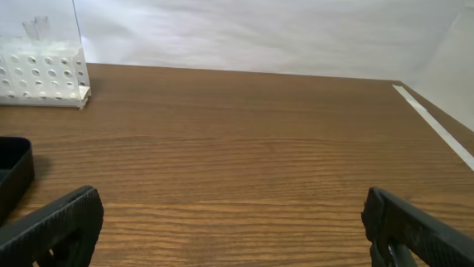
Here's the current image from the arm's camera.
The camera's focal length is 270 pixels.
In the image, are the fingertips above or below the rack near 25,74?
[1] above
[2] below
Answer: [2] below
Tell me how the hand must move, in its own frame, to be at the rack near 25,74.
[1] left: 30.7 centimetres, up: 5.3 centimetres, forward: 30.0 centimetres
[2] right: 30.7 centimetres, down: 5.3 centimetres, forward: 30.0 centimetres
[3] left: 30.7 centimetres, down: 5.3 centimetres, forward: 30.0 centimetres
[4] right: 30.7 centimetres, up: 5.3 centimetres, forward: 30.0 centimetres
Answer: [3] left: 30.7 centimetres, down: 5.3 centimetres, forward: 30.0 centimetres
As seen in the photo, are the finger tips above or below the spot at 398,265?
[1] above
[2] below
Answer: [1] above
